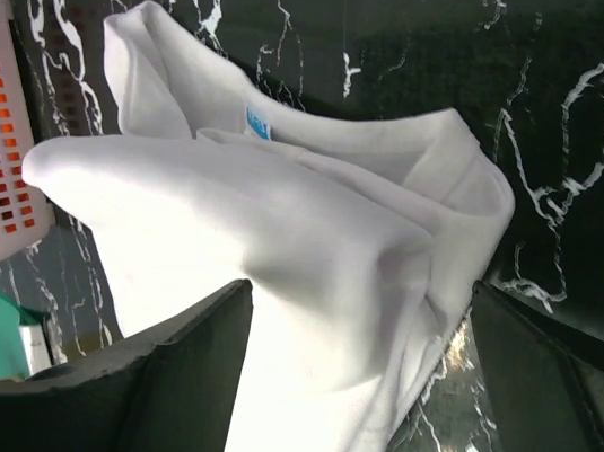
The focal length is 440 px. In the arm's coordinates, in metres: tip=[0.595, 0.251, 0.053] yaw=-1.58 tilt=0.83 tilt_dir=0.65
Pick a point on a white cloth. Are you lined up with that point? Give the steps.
White cloth: pixel (362, 228)
Going straight down, the gripper lands at: (358, 291)
Gap right in the image ≈ 0.005 m
Gap up in the image ≈ 0.023 m
Image right, in the arm's axes = (cos(yaw), sin(yaw)) = (cos(-1.58), sin(-1.58)) = (-0.009, -1.000)
Image up, in the arm's axes = (-sin(yaw), cos(yaw)) = (1.000, -0.009)
Move = gap right × image right + gap up × image up = 0.005 × (-0.009, -1.000) + 0.023 × (1.000, -0.009) = (0.023, -0.005) m
Goal = tip + move = (0.595, 0.251) + (0.023, -0.005) = (0.618, 0.246) m
Distance to move = √(0.023² + (-0.005)²) = 0.024 m
Lined up (within 0.02 m)? 0.024 ≥ 0.02, so no
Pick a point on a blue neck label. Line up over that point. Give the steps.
Blue neck label: pixel (257, 124)
Going straight down, the gripper lands at: (358, 291)
Gap right in the image ≈ -0.072 m
Gap up in the image ≈ 0.054 m
Image right, in the arm's axes = (cos(yaw), sin(yaw)) = (cos(-1.58), sin(-1.58)) = (-0.009, -1.000)
Image up, in the arm's axes = (-sin(yaw), cos(yaw)) = (1.000, -0.009)
Move = gap right × image right + gap up × image up = -0.072 × (-0.009, -1.000) + 0.054 × (1.000, -0.009) = (0.055, 0.072) m
Goal = tip + move = (0.595, 0.251) + (0.055, 0.072) = (0.650, 0.323) m
Distance to move = √(0.055² + 0.072²) = 0.091 m
Lined up to begin with (within 0.02 m)? 0.091 ≥ 0.02, so no
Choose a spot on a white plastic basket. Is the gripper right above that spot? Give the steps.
White plastic basket: pixel (24, 209)
Going straight down, the gripper lands at: (358, 291)
Gap right in the image ≈ -0.325 m
Gap up in the image ≈ -0.006 m (measured parallel to the ground, though from here the point appears above the landing spot)
Image right, in the arm's axes = (cos(yaw), sin(yaw)) = (cos(-1.58), sin(-1.58)) = (-0.009, -1.000)
Image up, in the arm's axes = (-sin(yaw), cos(yaw)) = (1.000, -0.009)
Move = gap right × image right + gap up × image up = -0.325 × (-0.009, -1.000) + (-0.006) × (1.000, -0.009) = (-0.003, 0.325) m
Goal = tip + move = (0.595, 0.251) + (-0.003, 0.325) = (0.592, 0.576) m
Distance to move = √((-0.003)² + 0.325²) = 0.325 m
Lined up (within 0.02 m)? 0.325 ≥ 0.02, so no
